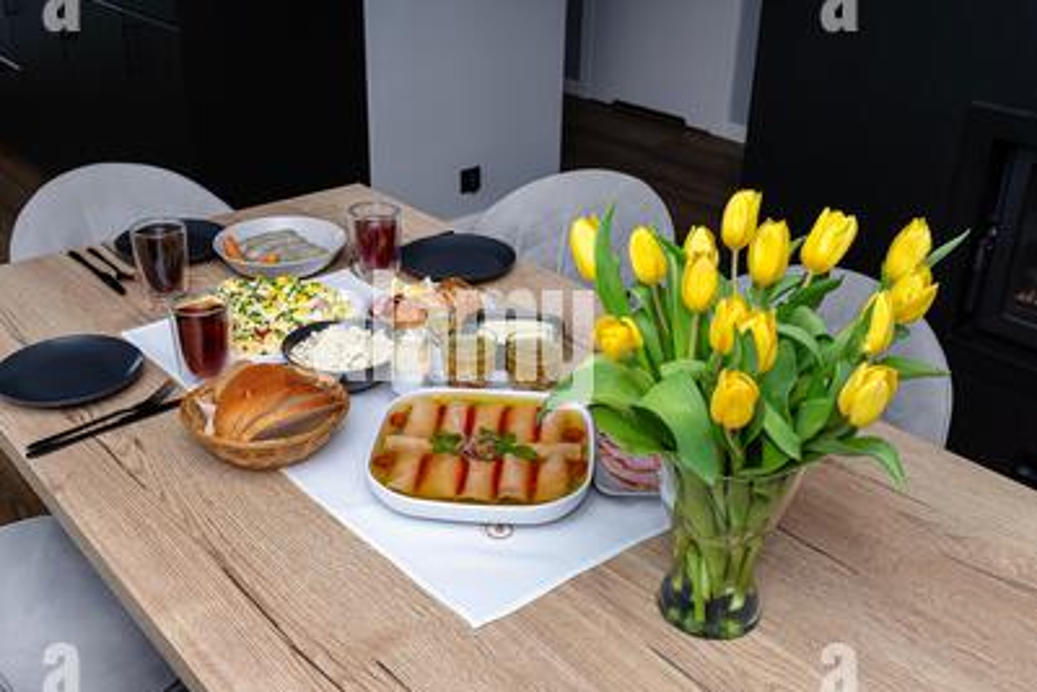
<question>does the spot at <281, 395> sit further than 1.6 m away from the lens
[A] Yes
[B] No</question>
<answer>A</answer>
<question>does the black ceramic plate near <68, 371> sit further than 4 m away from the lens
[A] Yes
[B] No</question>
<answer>B</answer>
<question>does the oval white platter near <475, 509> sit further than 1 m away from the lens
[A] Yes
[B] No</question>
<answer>A</answer>
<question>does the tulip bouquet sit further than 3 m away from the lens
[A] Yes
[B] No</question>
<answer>B</answer>
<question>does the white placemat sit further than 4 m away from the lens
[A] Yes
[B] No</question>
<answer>B</answer>
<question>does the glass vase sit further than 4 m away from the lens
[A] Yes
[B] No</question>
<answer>B</answer>
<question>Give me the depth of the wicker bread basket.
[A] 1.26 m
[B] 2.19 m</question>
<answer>B</answer>
